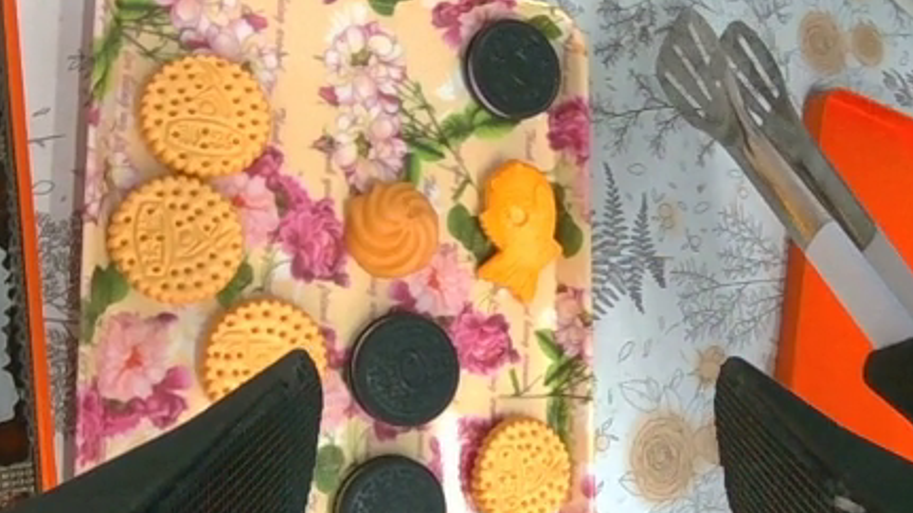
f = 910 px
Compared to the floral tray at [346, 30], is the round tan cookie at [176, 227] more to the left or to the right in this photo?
left
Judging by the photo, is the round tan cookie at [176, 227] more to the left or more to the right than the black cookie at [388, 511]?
left
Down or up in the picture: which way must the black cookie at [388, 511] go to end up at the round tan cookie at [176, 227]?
up
